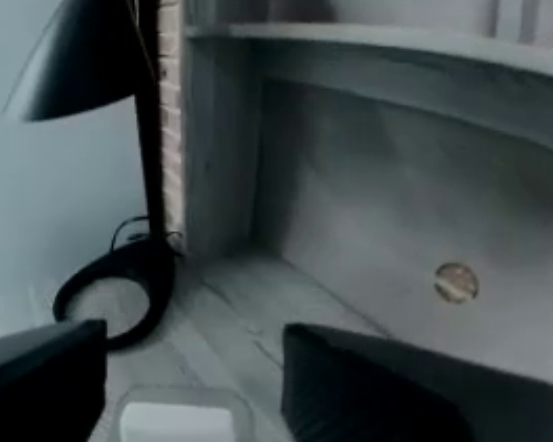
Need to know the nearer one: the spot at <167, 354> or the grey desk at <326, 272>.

the spot at <167, 354>

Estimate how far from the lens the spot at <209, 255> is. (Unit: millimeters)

505mm

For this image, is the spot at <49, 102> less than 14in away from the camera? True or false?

true

